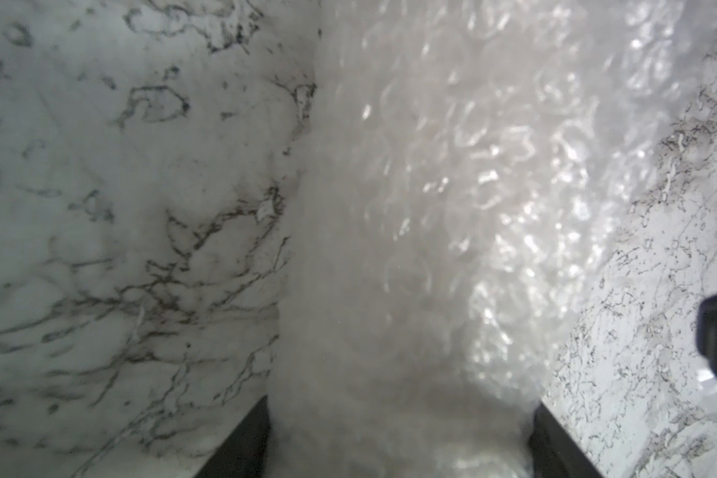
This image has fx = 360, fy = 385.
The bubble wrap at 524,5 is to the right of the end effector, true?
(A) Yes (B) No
A
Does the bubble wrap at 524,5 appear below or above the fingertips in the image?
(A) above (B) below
A
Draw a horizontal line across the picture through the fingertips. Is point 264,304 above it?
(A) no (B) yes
B
